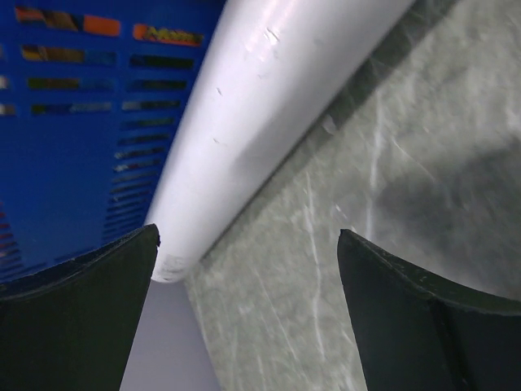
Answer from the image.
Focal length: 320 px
Distance from the claw tips to the long white tube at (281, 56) is estimated at 78 mm.
Distance from the fingertips to the blue basket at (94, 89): 108 mm.
